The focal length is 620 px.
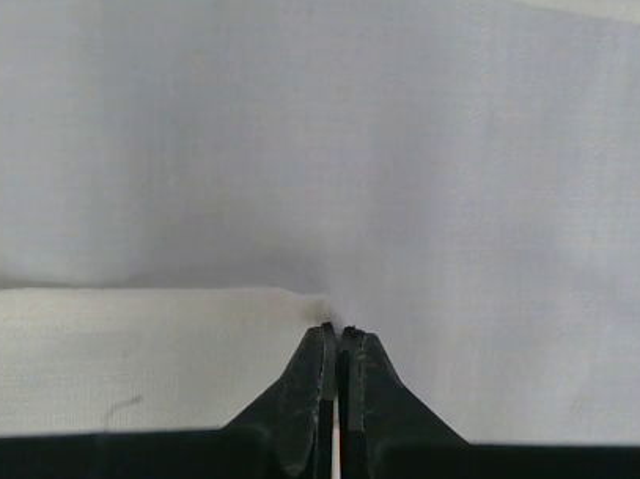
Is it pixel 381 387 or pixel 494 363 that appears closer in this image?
pixel 381 387

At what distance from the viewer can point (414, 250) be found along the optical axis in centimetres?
17.7

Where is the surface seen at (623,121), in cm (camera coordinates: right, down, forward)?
(9.2, -3.6, 18.2)

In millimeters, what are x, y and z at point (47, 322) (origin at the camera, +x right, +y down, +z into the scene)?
(-72, 22, 167)

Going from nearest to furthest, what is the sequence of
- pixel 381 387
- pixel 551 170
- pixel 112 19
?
pixel 381 387, pixel 112 19, pixel 551 170

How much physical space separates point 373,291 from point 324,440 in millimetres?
99

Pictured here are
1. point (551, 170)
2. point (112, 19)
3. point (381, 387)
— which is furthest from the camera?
point (551, 170)

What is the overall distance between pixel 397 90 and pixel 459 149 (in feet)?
0.081

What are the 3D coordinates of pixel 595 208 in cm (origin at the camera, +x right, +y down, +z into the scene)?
(8.4, -1.0, 18.4)

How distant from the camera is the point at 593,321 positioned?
0.619ft

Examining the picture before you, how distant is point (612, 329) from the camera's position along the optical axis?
19.0 centimetres

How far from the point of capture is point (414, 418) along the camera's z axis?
0.088 meters

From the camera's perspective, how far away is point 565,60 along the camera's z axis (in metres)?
0.177

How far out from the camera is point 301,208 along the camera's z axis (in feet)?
0.562

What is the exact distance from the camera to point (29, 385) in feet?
0.551

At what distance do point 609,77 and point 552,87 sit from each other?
19 mm

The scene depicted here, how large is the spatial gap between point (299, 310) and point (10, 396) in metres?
0.081

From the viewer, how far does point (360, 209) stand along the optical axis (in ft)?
0.570

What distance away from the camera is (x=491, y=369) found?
18.6 centimetres

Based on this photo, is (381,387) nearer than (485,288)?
Yes

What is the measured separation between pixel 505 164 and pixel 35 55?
0.128 metres

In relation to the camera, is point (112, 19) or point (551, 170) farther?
point (551, 170)
